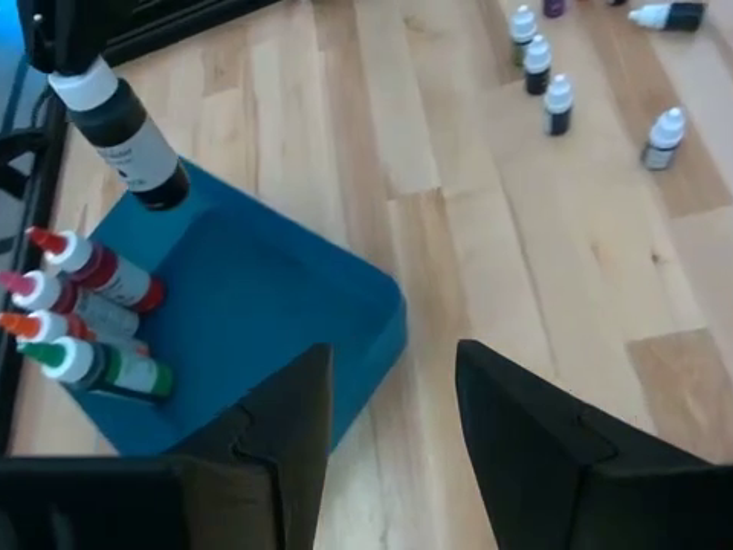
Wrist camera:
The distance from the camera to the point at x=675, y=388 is 28.6 cm.
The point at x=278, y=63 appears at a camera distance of 50.1 cm.
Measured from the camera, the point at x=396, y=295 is 29.3 cm away.
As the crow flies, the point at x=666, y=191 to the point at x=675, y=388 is 13.2 cm.
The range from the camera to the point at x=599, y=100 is 37.6 cm.
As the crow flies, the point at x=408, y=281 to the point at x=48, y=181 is 42.4 cm.
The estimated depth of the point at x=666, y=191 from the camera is 33.3 cm.
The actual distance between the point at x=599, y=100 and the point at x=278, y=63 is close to 30.4 cm.
